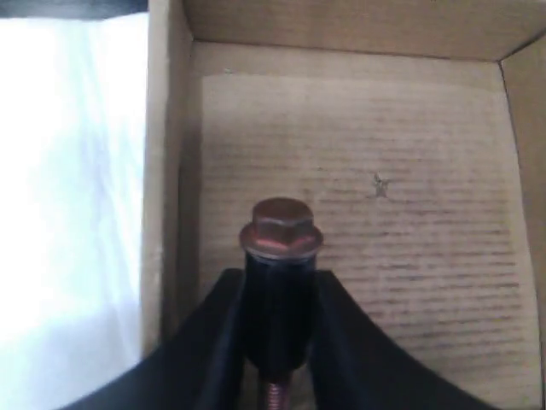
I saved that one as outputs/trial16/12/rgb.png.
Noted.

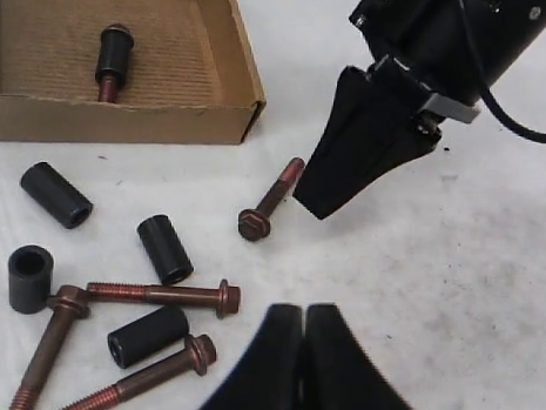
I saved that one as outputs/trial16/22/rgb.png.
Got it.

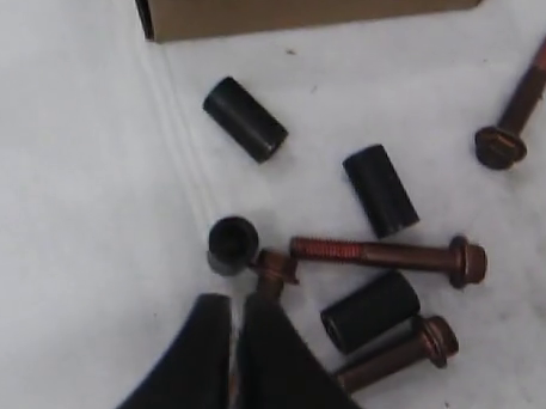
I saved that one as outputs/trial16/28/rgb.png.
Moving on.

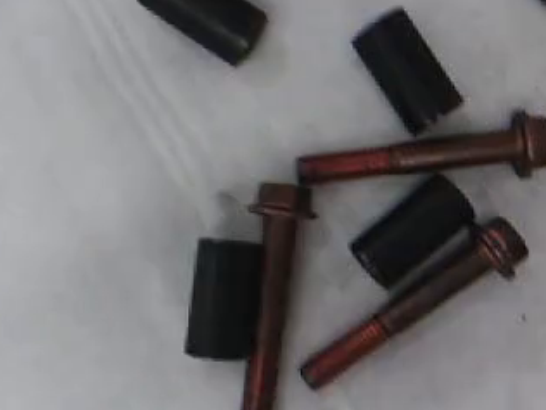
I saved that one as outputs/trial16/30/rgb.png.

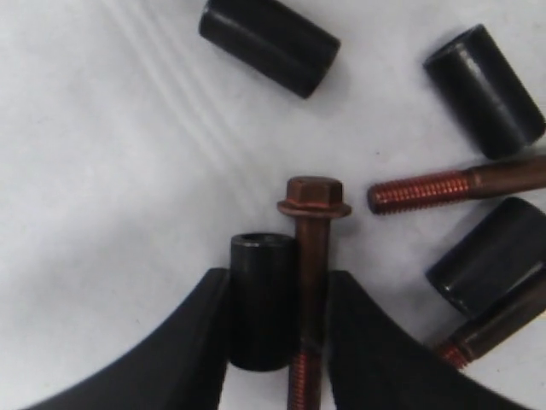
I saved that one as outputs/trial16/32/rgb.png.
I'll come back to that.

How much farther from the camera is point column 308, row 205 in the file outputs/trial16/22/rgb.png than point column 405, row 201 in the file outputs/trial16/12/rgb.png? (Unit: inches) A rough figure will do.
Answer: 6 in
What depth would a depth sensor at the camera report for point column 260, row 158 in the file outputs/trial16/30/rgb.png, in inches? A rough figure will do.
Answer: Around 10 in
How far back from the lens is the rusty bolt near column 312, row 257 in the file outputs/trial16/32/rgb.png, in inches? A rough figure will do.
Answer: Around 4 in
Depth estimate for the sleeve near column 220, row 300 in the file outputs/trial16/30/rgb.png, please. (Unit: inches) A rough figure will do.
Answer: Around 9 in
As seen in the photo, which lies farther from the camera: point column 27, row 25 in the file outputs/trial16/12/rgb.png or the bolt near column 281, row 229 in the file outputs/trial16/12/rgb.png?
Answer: Point column 27, row 25 in the file outputs/trial16/12/rgb.png
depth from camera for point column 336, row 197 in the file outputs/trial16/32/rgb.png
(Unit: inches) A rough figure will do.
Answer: Around 4 in
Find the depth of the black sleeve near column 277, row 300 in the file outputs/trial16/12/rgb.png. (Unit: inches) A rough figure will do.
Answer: Around 4 in
